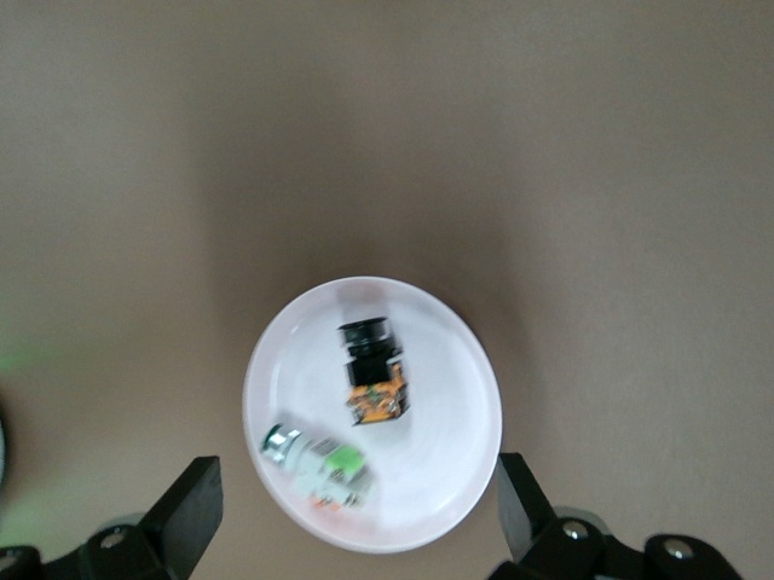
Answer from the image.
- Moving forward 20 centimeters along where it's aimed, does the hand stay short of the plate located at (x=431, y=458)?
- No
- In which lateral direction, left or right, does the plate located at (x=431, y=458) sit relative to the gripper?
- Right
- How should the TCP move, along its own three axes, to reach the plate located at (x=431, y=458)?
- Right 4.0 centimeters, down 7.0 centimeters and forward 14.4 centimeters
